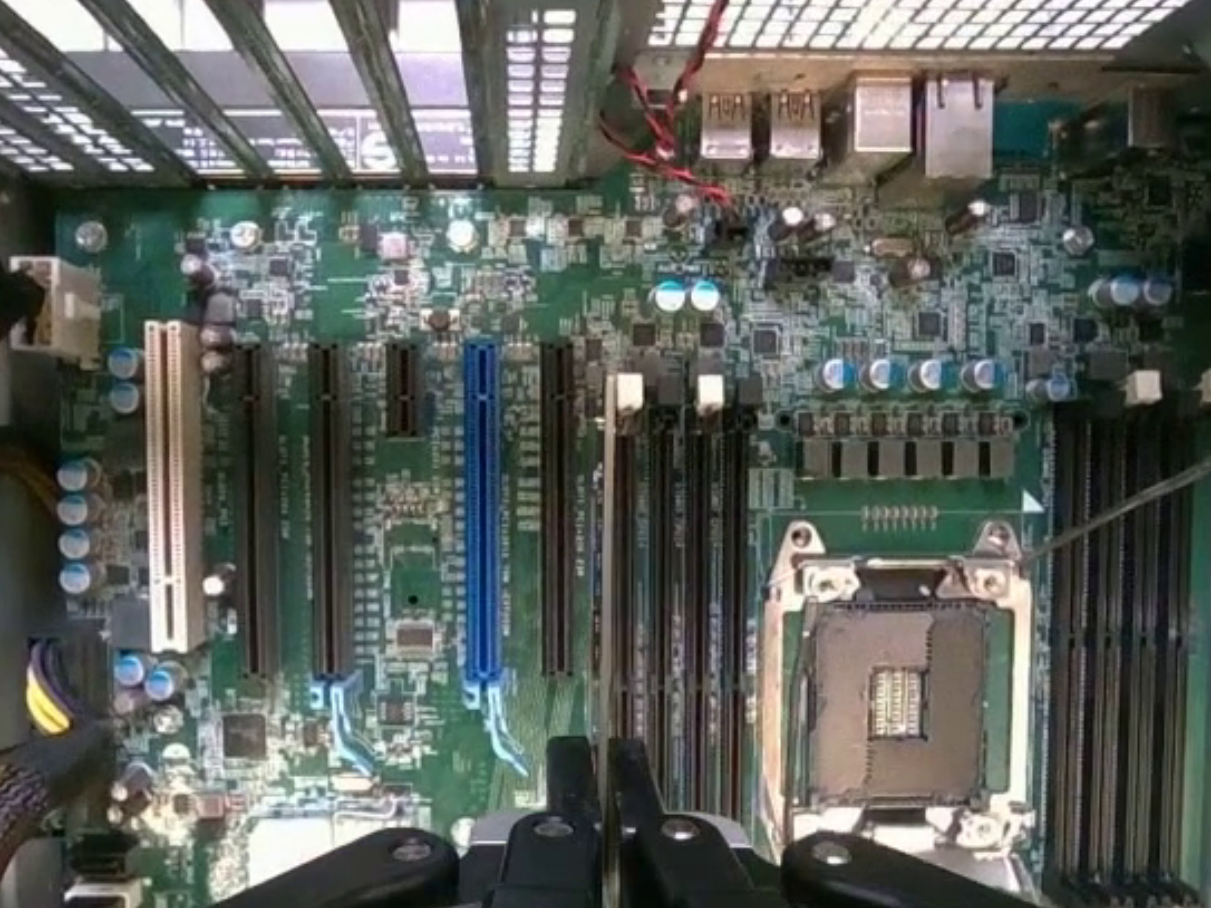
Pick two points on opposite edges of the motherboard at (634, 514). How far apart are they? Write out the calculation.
Actual size ≈ 30.9 cm
Endpoints: (60, 511), (1197, 517)
Size in pixels = √((1197 - 60)² + (517 - 511)²) = 1137 px
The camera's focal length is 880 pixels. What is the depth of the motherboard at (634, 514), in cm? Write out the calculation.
Distance from the camera = focal length × actual size / size in pixels = 880 × 30.9 / 1137 = 23.9 cm
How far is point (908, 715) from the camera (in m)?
0.245
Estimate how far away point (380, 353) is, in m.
0.239
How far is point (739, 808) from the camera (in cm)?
24.4
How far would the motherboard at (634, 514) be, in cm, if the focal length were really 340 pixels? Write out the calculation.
Distance from the camera = focal length × actual size / size in pixels = 340 × 30.9 / 1137 = 9.2 cm
